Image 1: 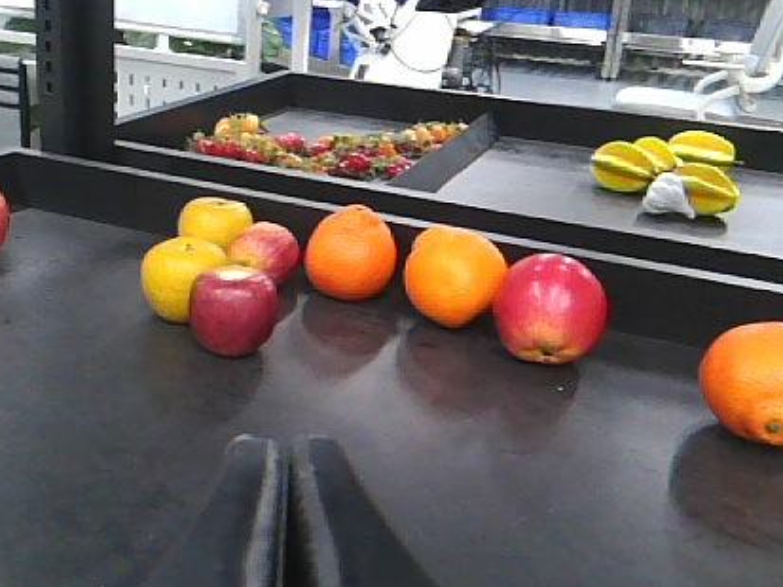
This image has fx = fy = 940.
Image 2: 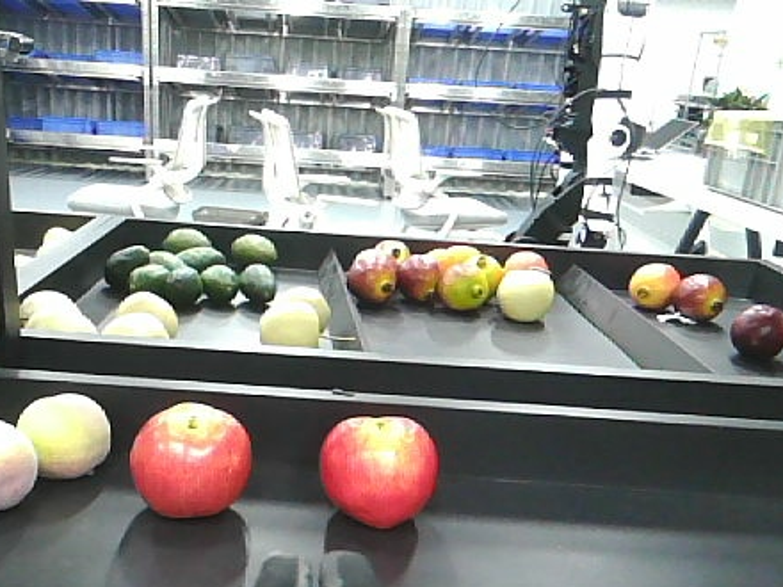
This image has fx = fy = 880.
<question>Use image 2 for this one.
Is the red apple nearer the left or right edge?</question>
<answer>left</answer>
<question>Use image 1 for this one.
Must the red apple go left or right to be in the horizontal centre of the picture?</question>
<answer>left</answer>
